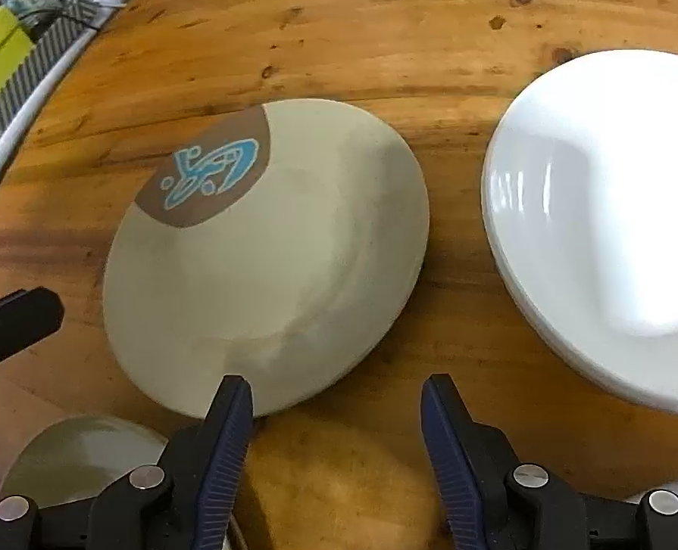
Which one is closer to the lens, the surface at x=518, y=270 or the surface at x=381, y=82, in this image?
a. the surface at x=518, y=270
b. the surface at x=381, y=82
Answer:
a
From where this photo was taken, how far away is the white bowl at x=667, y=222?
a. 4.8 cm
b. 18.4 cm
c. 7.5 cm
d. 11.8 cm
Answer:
d
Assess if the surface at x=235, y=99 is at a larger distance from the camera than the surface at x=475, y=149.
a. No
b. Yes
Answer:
b
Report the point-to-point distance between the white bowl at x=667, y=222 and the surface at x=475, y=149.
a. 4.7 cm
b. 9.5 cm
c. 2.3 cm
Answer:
b
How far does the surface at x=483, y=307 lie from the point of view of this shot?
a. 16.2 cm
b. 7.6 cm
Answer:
a
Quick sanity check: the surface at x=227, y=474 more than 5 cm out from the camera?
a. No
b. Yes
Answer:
b
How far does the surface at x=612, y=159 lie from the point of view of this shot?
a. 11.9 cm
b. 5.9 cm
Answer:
a
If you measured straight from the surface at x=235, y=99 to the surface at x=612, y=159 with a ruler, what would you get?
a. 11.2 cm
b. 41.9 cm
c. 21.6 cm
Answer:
c
